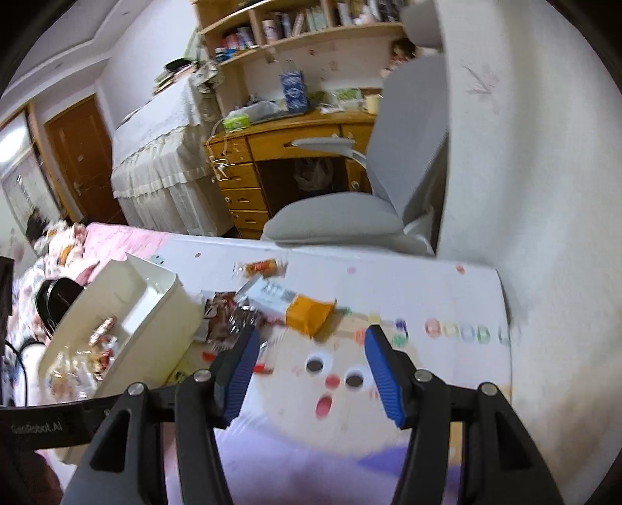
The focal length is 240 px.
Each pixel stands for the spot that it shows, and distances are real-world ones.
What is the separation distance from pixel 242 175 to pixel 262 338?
1180mm

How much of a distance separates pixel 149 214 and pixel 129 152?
630 millimetres

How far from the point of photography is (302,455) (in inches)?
6.64

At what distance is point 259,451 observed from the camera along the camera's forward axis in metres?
0.175

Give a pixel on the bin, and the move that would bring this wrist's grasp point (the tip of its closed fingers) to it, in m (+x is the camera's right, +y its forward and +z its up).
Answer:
(156, 311), offset (-0.171, 0.086, -0.011)

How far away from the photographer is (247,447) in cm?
17.8

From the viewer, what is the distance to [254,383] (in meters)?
0.231

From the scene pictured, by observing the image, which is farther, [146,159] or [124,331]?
[146,159]

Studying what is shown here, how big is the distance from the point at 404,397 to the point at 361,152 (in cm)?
98.4

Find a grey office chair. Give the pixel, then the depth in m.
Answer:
[350, 218], 0.387 m

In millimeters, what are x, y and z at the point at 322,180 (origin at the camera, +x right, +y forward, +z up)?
(62, 1434, 548)

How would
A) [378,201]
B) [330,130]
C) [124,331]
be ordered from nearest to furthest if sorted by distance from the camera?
1. [124,331]
2. [378,201]
3. [330,130]

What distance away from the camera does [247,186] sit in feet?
4.183

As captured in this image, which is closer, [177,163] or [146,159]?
[177,163]

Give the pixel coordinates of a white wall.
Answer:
(544,194)

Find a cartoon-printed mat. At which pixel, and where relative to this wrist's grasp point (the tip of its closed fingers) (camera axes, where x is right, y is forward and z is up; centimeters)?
[428, 295], offset (14.2, 14.0, 0.2)

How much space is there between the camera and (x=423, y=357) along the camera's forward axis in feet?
0.712

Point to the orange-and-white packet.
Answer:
[303, 307]

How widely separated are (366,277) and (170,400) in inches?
10.94

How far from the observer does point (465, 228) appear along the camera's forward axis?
11.58 inches

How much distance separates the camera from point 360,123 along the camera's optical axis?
0.812 m

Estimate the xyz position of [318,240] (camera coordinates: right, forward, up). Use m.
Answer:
(0.011, 0.374, 0.043)
